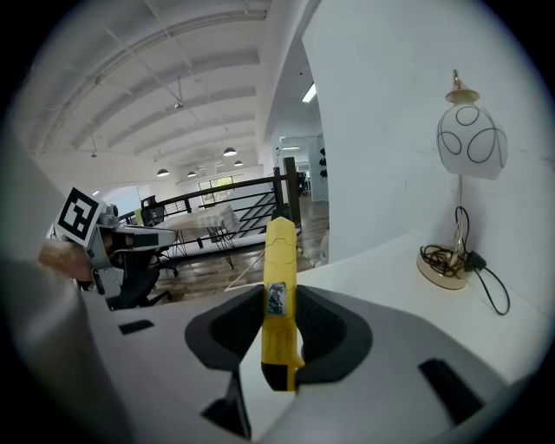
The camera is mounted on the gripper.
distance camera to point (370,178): 1.6 feet.
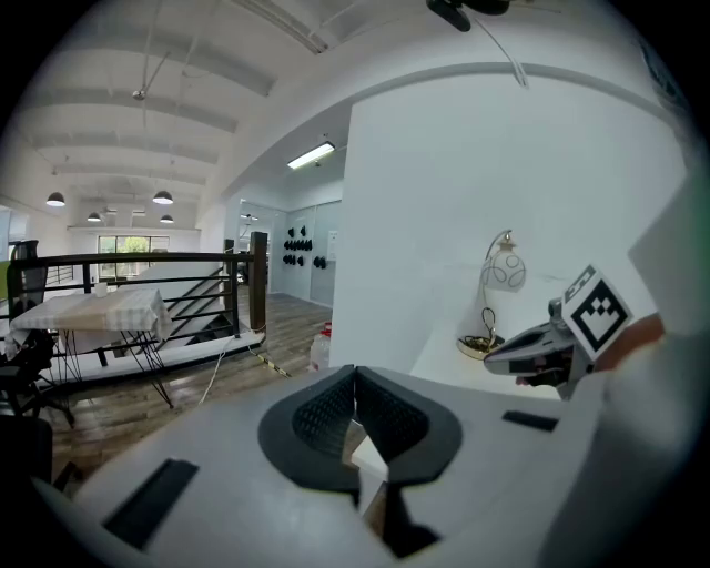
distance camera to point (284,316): 9.4 feet.
